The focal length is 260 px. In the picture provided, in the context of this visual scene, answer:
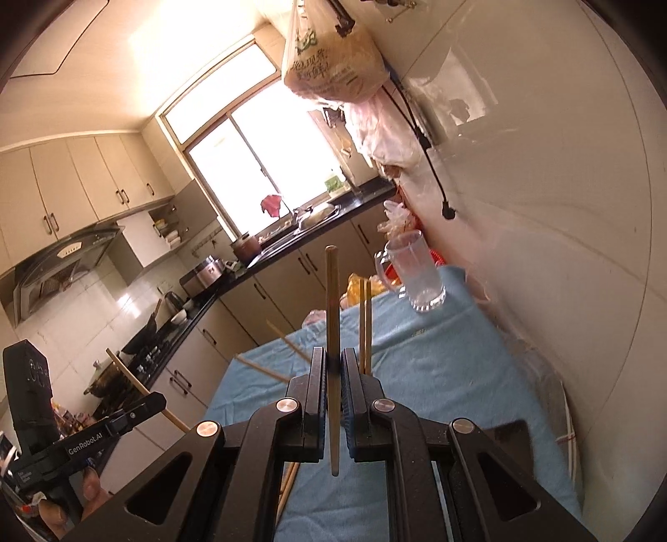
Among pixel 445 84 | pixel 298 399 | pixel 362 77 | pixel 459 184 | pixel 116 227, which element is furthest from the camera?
pixel 116 227

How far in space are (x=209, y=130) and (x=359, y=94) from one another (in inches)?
79.08

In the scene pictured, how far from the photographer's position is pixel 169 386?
42.02 inches

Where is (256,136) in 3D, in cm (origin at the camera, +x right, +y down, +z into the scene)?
(-60.6, -127.6, 181.4)

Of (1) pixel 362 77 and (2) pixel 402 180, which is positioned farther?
(2) pixel 402 180

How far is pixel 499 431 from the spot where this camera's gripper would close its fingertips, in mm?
256

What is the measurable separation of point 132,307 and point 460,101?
2.16 metres

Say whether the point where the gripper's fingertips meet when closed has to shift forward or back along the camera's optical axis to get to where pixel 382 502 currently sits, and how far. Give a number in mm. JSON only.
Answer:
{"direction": "forward", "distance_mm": 99}

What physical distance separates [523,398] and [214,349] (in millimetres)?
1633

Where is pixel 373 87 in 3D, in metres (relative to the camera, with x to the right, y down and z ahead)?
(0.099, -0.439, 0.425)

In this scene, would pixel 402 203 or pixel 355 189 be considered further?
pixel 355 189

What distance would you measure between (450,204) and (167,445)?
59.08 inches

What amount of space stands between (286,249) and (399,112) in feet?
3.86

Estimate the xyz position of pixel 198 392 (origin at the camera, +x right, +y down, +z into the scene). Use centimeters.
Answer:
(-73.4, 58.5, 122.5)

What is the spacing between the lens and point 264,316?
5.981ft

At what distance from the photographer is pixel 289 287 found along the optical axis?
5.576 feet

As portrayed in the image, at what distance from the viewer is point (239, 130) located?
1.77m

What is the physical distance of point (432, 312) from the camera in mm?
487

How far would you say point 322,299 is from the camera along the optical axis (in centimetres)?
172.9

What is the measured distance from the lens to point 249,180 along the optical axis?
6.544ft

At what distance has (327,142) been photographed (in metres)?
1.74

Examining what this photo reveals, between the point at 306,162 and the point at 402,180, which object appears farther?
the point at 306,162

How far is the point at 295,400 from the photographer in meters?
0.08

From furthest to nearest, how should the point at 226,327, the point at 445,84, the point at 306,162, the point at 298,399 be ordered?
the point at 306,162
the point at 226,327
the point at 445,84
the point at 298,399

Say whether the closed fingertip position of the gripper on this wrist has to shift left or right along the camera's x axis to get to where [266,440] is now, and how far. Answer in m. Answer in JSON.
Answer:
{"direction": "left", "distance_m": 0.019}

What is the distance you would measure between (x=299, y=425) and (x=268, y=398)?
51.1 cm

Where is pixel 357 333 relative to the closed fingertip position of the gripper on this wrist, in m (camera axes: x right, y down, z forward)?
(0.064, 0.065, 0.443)
